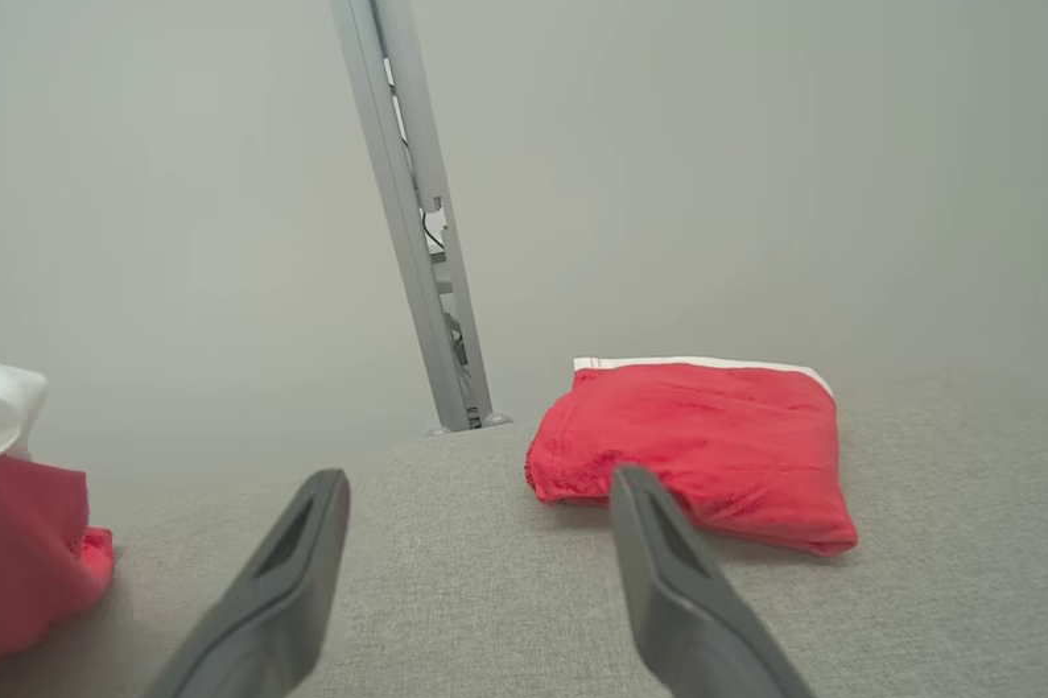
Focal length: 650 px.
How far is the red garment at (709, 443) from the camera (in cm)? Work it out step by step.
Physical span ≈ 14.4 cm
Edges: (547, 412), (836, 468)
Span in the image = √((836 − 547)² + (468 − 412)²) = 294 px
Distance from the camera = focal length × physical span ÷ span in the image = 650 × 14.4 ÷ 294 = 31.8 cm
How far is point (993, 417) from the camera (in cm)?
36.9
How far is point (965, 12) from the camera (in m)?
0.584
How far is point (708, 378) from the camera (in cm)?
37.2
